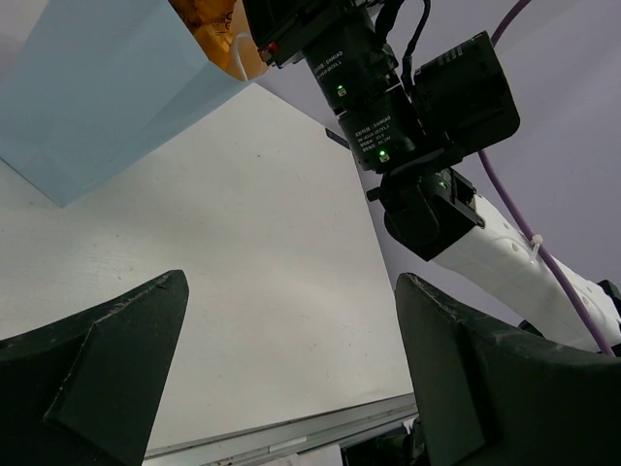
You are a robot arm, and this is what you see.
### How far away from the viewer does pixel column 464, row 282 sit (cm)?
It's 88 centimeters away.

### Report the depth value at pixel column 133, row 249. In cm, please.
48 centimeters, roughly.

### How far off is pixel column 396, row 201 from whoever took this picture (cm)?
I'd say 30 centimeters.

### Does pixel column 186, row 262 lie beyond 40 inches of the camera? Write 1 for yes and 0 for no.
0

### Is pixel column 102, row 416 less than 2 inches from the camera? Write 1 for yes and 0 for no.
0

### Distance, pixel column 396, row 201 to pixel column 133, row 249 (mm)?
It comes to 342 millimeters.

